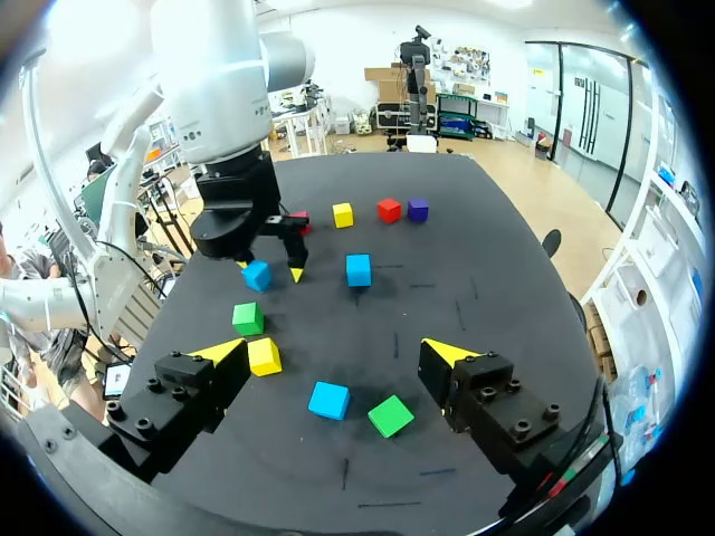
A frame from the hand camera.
If I'm looking through this camera, how far away is pixel (x=323, y=86), in cm?
Answer: 335.2 cm.
what's the real distance pixel (x=446, y=232) to pixel (x=280, y=410)
(in cm)
Answer: 36.1 cm.
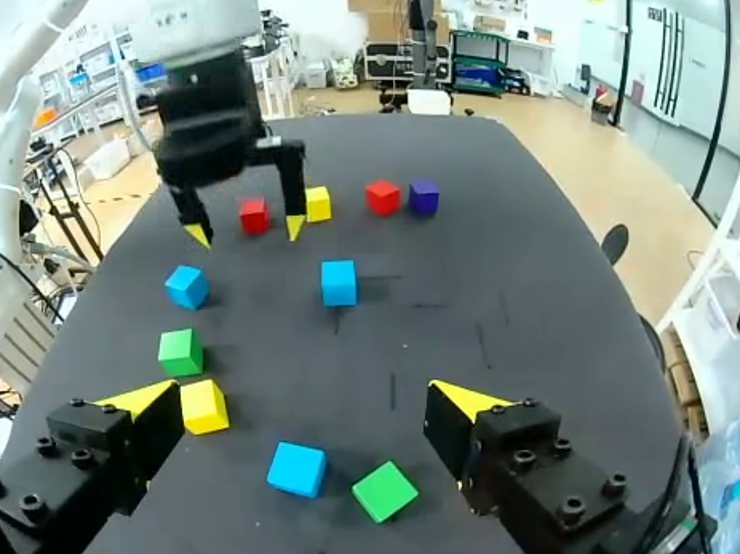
If I'm looking through this camera, how far away is pixel (x=109, y=329), in cm?
Answer: 28.1 cm.
what's the real distance pixel (x=344, y=443) to pixel (x=496, y=270)
(in cm)
Answer: 23.6 cm.
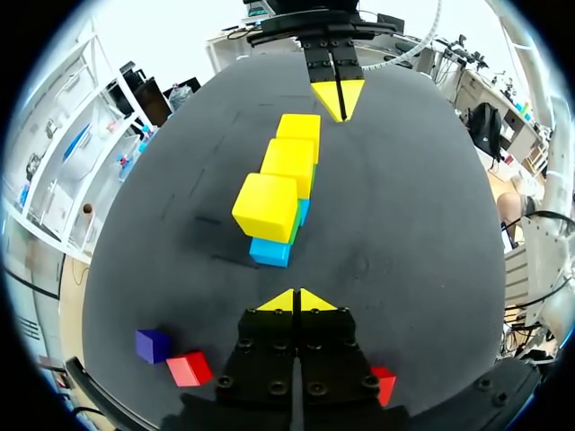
If I'm looking through this camera, how far away is pixel (x=374, y=125), in cm?
Answer: 25.4 cm.
what's the real distance pixel (x=389, y=79) to pixel (x=446, y=131)
(in cm)
Answer: 21.7 cm.
